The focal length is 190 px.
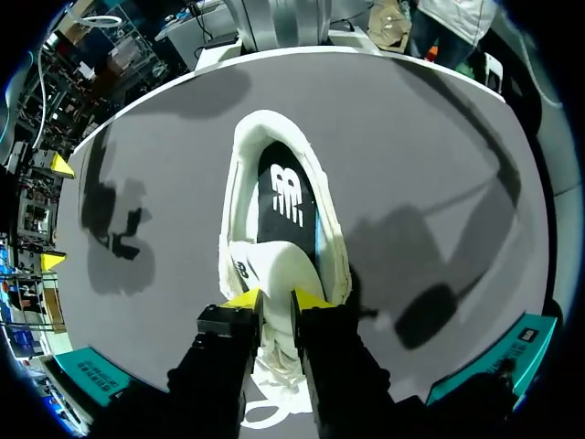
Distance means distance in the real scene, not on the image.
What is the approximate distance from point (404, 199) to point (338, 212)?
0.293 feet

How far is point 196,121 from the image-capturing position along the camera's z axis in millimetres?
262

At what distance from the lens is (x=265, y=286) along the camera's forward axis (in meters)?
0.109

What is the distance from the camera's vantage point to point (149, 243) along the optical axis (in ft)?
0.764

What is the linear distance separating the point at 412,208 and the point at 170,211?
32.2cm

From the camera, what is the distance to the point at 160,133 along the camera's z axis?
10.59 inches

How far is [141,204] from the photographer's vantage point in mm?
247

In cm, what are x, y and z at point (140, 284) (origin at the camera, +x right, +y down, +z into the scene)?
(-22.6, 10.2, 22.3)

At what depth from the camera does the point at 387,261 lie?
0.650 ft

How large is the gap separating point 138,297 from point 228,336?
27.1 cm

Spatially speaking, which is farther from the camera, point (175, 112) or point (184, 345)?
point (175, 112)

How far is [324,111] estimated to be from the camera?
0.788 feet

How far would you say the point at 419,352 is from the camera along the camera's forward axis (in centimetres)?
16.8

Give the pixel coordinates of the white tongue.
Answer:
(275,265)

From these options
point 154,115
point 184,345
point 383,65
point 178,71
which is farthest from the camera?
point 178,71

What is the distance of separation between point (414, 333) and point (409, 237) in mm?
128

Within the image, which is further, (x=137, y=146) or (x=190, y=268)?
(x=137, y=146)

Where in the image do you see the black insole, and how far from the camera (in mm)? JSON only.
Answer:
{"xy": [288, 196], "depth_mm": 178}

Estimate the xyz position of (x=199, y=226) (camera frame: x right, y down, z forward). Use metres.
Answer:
(-0.110, 0.009, 0.229)
